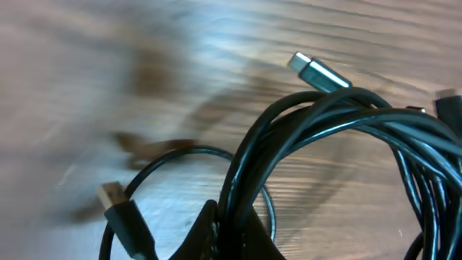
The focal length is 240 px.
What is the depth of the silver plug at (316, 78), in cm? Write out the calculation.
Actual size ≈ 1.6 cm
Edge pixels: (312, 86), (325, 65)
Size in the image = sqrt((325 - 312)^2 + (86 - 65)^2) = 25 px
Depth = focal length * actual size / size in the image = 240 * 1.6 / 25 = 15.4 cm
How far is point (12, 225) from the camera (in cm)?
13.4
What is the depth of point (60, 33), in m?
0.116
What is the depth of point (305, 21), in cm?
14.8
